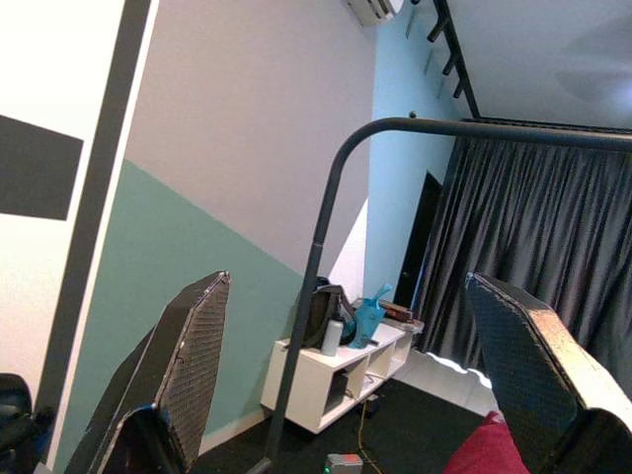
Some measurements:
<question>Range to point (48, 23), in cm? Format: JSON</question>
<answer>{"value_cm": 86.1}</answer>
<question>how far away is point (551, 332) from the camera in this shot
(Unit: cm) Format: JSON</question>
<answer>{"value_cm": 7.9}</answer>
<question>I want to know how far point (161, 422) is from the camera. (Unit: cm) Format: JSON</question>
<answer>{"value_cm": 6.7}</answer>
<question>Depth reading at point (529, 427), in cm? Format: JSON</question>
<answer>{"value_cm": 7.8}</answer>
<question>Could you estimate how far point (62, 367) is from the camera, in cm? Format: JSON</question>
<answer>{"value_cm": 100.9}</answer>
<question>How far does point (513, 372) lie from the point of view of this shot, in cm? Format: JSON</question>
<answer>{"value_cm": 8.4}</answer>
<question>Please report the distance between the lens and point (168, 427). (Unit: cm) Format: JSON</question>
<answer>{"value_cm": 6.8}</answer>
